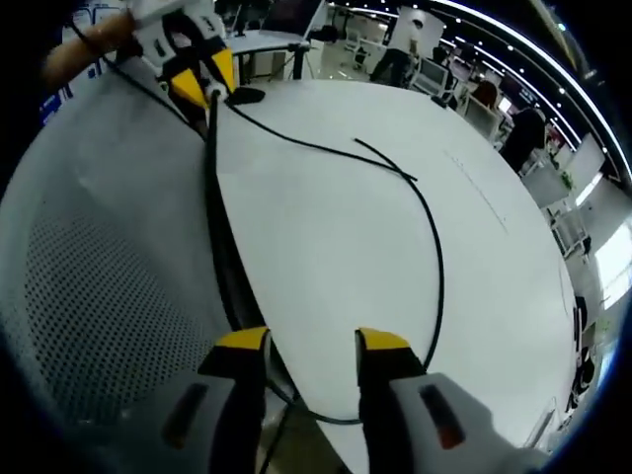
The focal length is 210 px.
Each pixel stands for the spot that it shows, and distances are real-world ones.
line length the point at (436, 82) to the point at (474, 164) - 251.1 cm
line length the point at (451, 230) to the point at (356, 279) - 21.6 cm
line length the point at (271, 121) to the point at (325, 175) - 19.1 cm
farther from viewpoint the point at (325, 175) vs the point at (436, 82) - The point at (436, 82)
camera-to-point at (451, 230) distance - 31.5 cm
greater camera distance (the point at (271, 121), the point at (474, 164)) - The point at (474, 164)
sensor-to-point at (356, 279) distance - 24.4 cm
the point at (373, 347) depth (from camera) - 8.7 cm
